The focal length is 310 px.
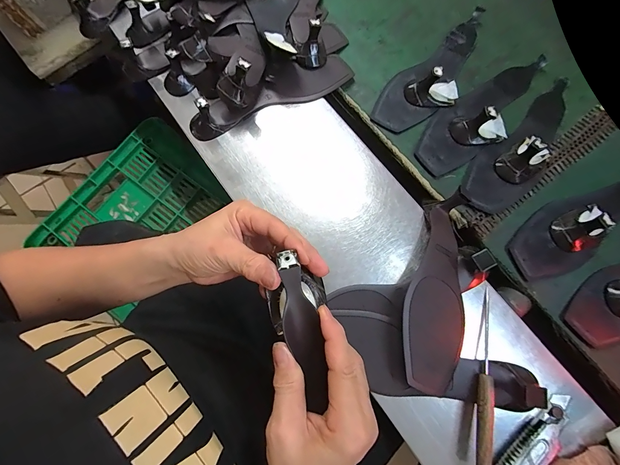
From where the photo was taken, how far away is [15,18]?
0.629 m

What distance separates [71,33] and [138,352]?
0.798 meters

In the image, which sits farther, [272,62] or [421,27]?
[421,27]

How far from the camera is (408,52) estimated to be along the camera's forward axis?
0.497 m

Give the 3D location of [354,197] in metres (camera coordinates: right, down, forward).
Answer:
(0.061, -0.048, 0.416)

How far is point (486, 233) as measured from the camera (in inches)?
16.40

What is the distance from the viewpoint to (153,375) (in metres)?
0.220

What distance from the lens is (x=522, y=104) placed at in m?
0.469

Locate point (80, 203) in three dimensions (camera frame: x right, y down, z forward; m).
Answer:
(-0.504, -0.063, 0.671)

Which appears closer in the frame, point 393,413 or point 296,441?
point 296,441

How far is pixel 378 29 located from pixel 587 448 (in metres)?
0.628

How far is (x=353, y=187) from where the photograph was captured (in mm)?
419

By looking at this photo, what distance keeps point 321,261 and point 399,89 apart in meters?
0.355

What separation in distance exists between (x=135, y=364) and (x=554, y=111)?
0.619 metres

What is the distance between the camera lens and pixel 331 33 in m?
0.503

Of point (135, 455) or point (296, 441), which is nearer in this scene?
point (135, 455)

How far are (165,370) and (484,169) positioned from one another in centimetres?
45.8

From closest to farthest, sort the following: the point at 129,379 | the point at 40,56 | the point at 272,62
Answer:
1. the point at 129,379
2. the point at 272,62
3. the point at 40,56

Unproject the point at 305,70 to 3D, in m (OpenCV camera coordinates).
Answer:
(-0.007, -0.248, 0.468)

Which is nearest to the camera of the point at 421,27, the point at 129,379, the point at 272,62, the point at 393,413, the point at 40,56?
the point at 129,379

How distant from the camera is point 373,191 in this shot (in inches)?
16.47

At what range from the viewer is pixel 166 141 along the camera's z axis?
2.391ft

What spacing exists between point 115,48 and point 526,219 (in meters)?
0.899
